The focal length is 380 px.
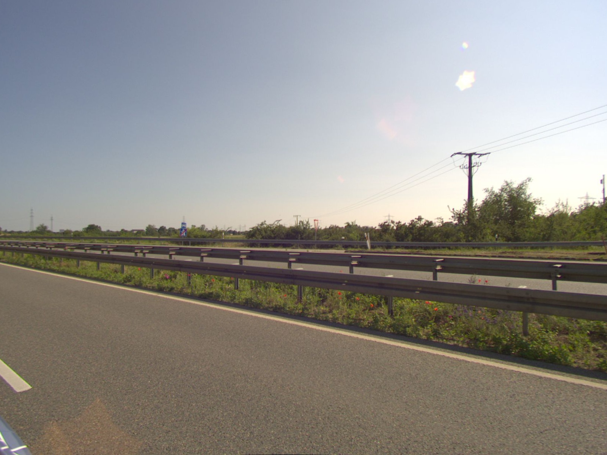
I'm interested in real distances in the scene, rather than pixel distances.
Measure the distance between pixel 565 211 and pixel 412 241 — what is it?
53.1ft

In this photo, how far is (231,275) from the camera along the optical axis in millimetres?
9527

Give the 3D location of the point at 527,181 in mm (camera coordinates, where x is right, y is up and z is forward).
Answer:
(26539, 5385, 46088)

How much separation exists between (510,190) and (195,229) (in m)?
38.2

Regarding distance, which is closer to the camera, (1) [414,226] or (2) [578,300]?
(2) [578,300]

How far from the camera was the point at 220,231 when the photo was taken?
42886 mm

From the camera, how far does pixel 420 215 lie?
36410 millimetres

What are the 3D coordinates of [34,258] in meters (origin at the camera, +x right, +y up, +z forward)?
(-12.71, -1.40, 17.39)

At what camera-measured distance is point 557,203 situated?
1395 inches

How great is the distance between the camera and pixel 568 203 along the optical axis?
3577 centimetres

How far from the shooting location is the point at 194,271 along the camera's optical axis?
1064 centimetres

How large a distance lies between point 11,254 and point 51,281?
1548 cm

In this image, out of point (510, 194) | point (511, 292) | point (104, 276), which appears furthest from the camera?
point (510, 194)

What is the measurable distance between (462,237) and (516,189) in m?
16.4

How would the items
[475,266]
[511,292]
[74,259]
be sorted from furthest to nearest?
[74,259] > [475,266] > [511,292]

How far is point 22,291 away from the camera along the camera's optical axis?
900cm

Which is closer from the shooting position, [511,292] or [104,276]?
[511,292]

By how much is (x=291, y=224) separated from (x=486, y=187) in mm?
27292

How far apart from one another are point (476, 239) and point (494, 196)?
51.0 feet

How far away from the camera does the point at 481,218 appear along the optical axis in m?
35.8

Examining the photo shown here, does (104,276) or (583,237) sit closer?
(104,276)

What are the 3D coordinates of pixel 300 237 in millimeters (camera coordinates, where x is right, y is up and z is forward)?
(-293, -982, 37007)

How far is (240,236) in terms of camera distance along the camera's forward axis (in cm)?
4222
